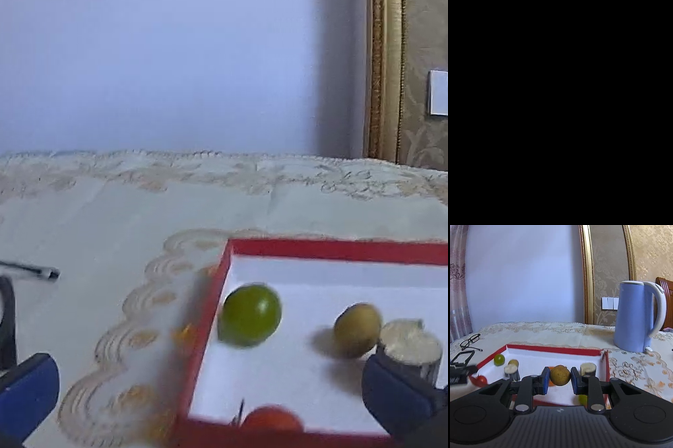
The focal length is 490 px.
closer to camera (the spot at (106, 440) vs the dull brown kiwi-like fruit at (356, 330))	The spot at (106, 440)
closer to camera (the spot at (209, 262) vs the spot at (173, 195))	The spot at (209, 262)
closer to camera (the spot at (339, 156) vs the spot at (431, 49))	The spot at (431, 49)
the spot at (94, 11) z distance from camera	0.92 metres
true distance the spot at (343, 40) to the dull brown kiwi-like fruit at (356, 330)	0.84 metres
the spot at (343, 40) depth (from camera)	0.96 metres
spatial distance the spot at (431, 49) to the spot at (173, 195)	0.65 metres
